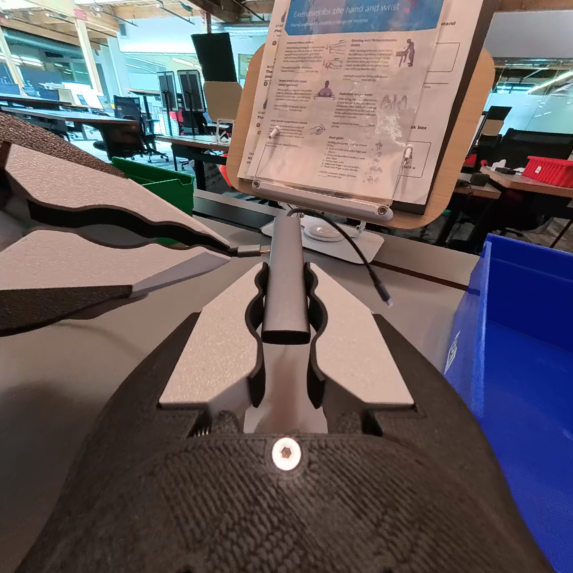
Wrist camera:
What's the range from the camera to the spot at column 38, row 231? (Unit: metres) The camera is 0.096 metres from the spot at column 38, row 231.
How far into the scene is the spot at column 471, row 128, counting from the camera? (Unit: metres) 0.303 metres.
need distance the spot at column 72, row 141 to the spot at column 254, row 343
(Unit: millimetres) It comes to 5860 millimetres.
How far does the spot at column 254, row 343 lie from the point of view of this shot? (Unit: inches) The camera is 3.2 inches from the spot at column 254, row 343.
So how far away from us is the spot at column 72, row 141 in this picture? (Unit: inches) Roughly 158.6 inches.
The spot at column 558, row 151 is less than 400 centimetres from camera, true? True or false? True
